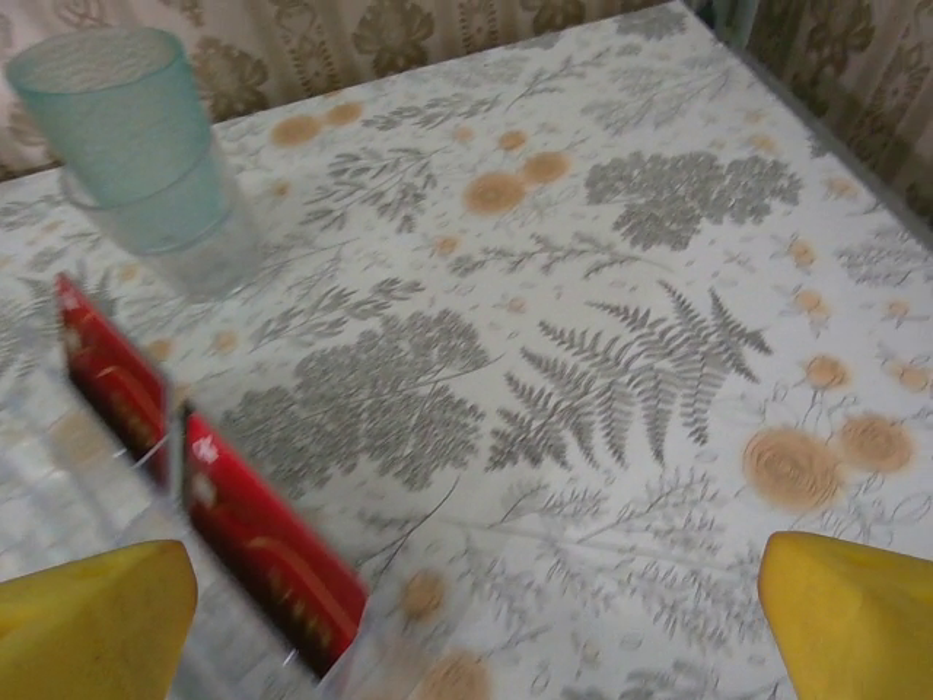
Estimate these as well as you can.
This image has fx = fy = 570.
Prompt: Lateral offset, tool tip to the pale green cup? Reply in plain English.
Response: Should be 6.3 inches to the left.

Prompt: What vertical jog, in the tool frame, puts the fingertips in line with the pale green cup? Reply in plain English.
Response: Target offset 1.9 inches up.

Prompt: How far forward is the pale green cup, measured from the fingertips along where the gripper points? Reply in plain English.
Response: 8.5 inches or so.

